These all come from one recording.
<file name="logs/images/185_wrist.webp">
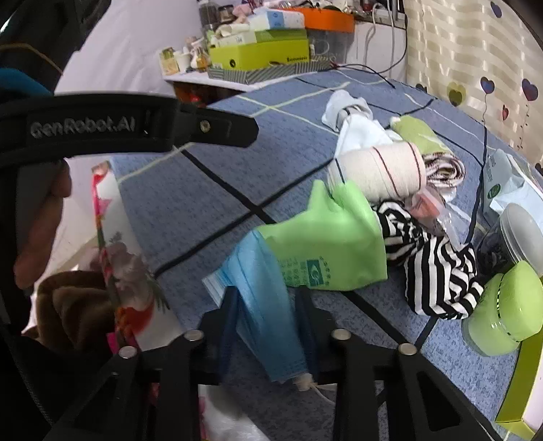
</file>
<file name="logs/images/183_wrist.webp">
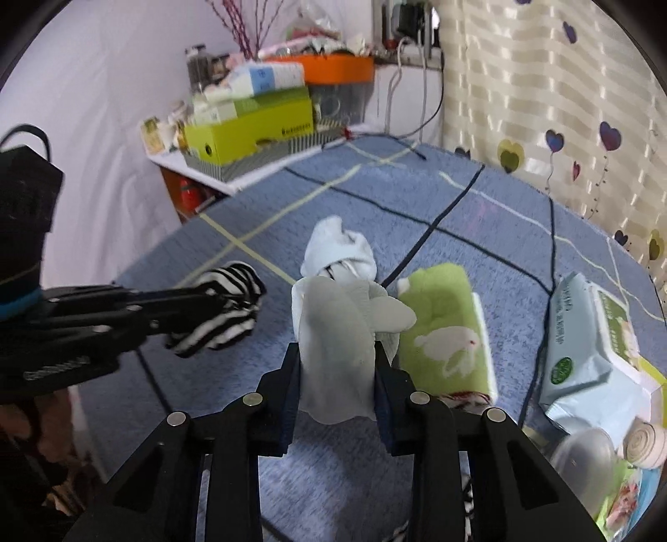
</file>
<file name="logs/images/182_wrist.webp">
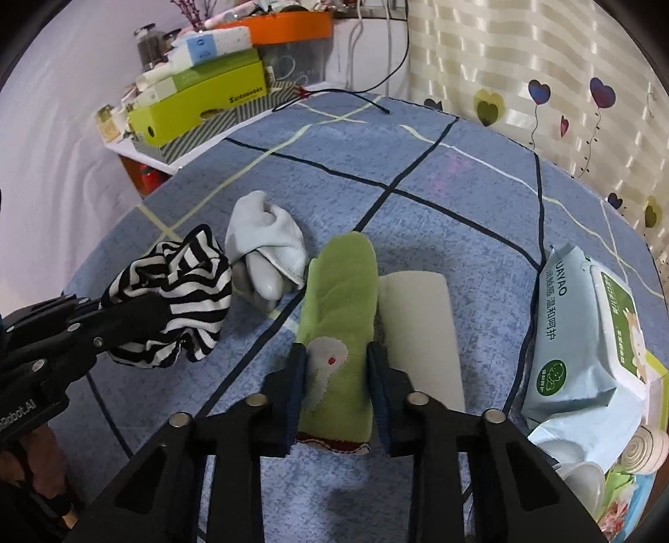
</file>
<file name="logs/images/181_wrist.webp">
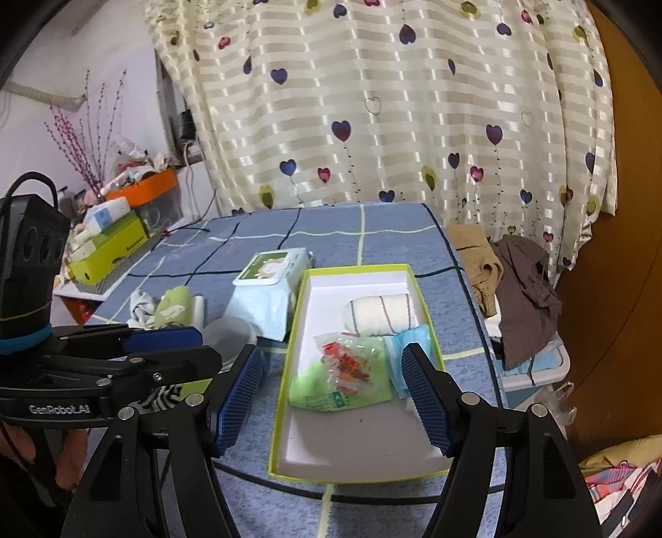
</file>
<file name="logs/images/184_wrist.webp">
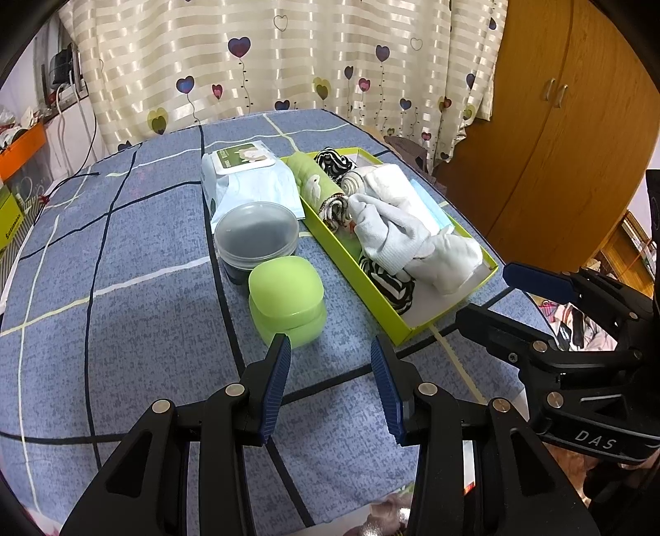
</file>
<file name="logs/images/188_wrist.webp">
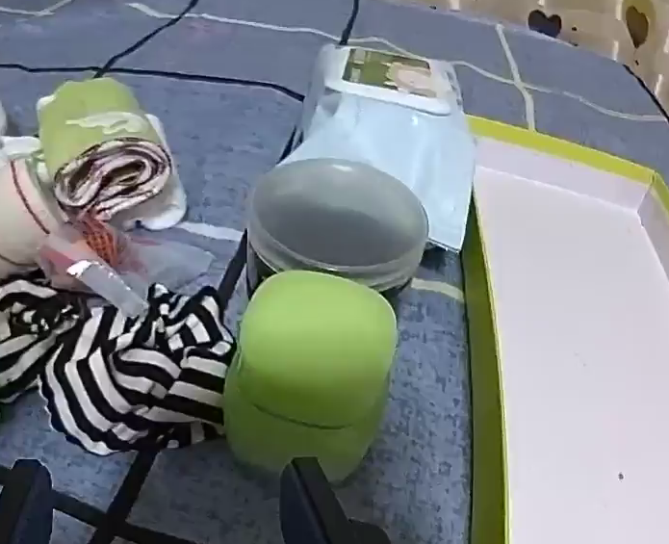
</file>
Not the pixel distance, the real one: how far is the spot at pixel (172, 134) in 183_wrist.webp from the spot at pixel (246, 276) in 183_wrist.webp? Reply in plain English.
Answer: The estimated distance from the spot at pixel (246, 276) in 183_wrist.webp to the spot at pixel (172, 134) in 183_wrist.webp is 0.86m.
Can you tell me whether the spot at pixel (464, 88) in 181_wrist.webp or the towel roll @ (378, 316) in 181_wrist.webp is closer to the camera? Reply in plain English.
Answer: Between the towel roll @ (378, 316) in 181_wrist.webp and the spot at pixel (464, 88) in 181_wrist.webp, the nearer to the camera turns out to be the towel roll @ (378, 316) in 181_wrist.webp.
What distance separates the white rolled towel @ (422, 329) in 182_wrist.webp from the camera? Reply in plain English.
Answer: The range from the camera to the white rolled towel @ (422, 329) in 182_wrist.webp is 0.14m.
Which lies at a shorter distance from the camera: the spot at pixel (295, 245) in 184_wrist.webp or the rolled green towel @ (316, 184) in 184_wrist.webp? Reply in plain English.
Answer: Between the spot at pixel (295, 245) in 184_wrist.webp and the rolled green towel @ (316, 184) in 184_wrist.webp, the one more in the foreground is the spot at pixel (295, 245) in 184_wrist.webp.
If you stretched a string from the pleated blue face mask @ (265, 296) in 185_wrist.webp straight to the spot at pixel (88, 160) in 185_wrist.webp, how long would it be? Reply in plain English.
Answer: In the real scene, the pleated blue face mask @ (265, 296) in 185_wrist.webp and the spot at pixel (88, 160) in 185_wrist.webp are separated by 1.14m, point to point.
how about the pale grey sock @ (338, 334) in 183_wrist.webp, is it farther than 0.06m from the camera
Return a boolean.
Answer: True
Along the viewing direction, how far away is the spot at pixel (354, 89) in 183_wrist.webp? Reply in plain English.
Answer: Seen from the camera, the spot at pixel (354, 89) in 183_wrist.webp lies at a depth of 0.55m.
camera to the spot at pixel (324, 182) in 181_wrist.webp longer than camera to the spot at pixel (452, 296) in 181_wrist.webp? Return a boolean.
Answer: True
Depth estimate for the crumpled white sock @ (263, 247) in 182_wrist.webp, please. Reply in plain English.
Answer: Relative to the camera, the crumpled white sock @ (263, 247) in 182_wrist.webp sits at a depth of 0.15m.
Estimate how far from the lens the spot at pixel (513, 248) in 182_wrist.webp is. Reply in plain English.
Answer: Measured from the camera, the spot at pixel (513, 248) in 182_wrist.webp is 0.19m away.
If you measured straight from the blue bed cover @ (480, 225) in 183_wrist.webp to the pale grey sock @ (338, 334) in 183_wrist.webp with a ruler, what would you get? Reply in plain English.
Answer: The 3D distance between the blue bed cover @ (480, 225) in 183_wrist.webp and the pale grey sock @ (338, 334) in 183_wrist.webp comes to 0.28m.
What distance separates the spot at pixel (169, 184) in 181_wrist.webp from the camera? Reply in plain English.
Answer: Seen from the camera, the spot at pixel (169, 184) in 181_wrist.webp lies at a depth of 0.74m.
